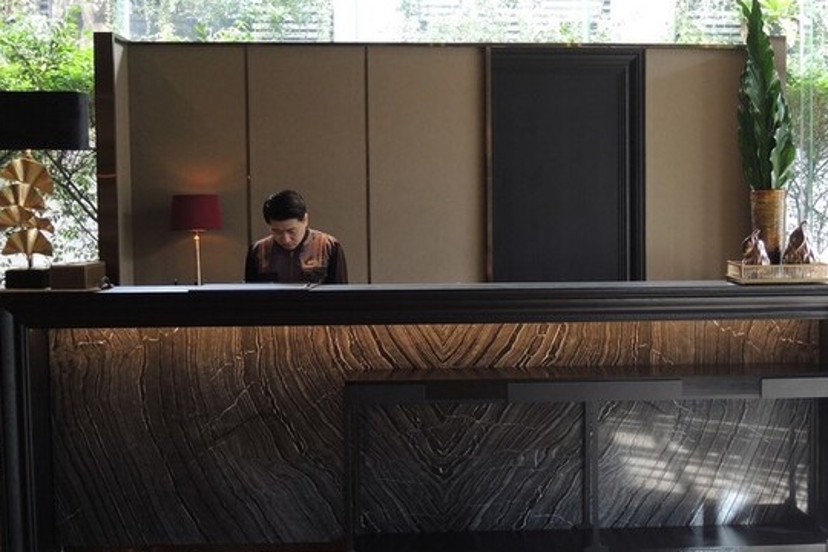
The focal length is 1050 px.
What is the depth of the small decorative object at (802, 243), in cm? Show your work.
Opposite edges: (802, 221), (802, 264)
True size ≈ 17.8 cm
Apparent size = 264 - 221 = 43 px
Depth = focal length · true size / apparent size = 1050 · 17.8 / 43 = 434.7 cm
